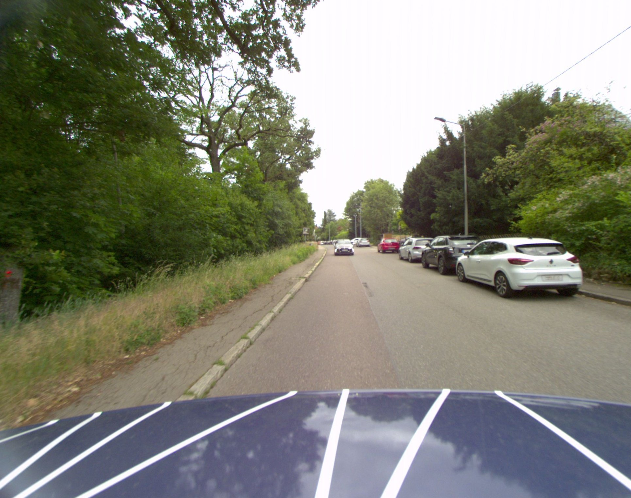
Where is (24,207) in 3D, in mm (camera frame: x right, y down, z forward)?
(-5271, -768, 6069)

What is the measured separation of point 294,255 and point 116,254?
1114cm

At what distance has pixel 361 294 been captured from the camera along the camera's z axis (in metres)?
8.49

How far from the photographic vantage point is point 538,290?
19.7 feet

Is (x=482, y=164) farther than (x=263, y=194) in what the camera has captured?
No

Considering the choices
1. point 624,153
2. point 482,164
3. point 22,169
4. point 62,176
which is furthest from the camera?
point 482,164

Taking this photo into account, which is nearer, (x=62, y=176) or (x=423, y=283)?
(x=62, y=176)

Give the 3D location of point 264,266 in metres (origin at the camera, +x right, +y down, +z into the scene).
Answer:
(-2.01, 0.72, 12.62)

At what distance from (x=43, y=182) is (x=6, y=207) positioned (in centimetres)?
75

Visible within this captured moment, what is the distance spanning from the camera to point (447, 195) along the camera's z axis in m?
16.9

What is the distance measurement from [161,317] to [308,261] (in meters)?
15.7

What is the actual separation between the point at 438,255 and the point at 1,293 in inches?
464

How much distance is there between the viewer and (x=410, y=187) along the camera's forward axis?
2257 cm

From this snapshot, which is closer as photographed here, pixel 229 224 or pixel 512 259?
pixel 512 259

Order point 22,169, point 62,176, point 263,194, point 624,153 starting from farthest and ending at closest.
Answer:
point 263,194, point 624,153, point 62,176, point 22,169

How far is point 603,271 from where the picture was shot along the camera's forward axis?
734 centimetres

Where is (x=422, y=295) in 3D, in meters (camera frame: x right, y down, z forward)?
(2.97, 1.28, 7.84)

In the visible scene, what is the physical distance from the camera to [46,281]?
23.4ft

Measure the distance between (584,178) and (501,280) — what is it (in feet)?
20.8

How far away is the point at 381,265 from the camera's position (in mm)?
16100

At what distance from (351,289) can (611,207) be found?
26.1 feet

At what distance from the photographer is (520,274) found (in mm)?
6158

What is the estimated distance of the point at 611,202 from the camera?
7.54 m
